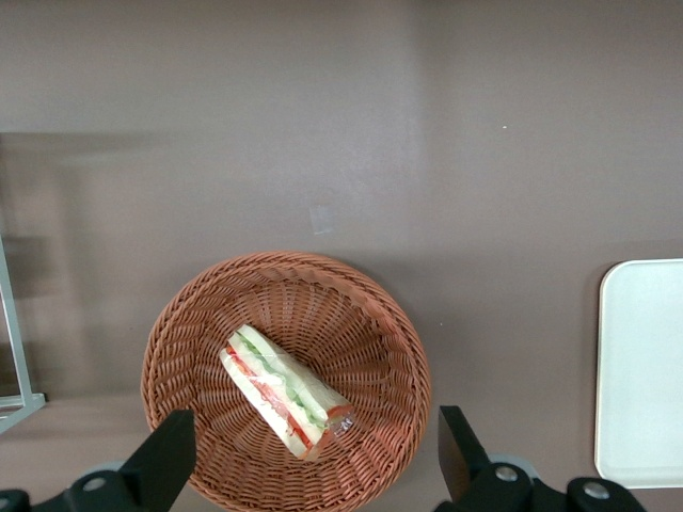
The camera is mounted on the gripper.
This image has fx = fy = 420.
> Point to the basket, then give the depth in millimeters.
[172, 332], 426mm
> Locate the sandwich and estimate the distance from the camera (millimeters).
[284, 390], 381mm
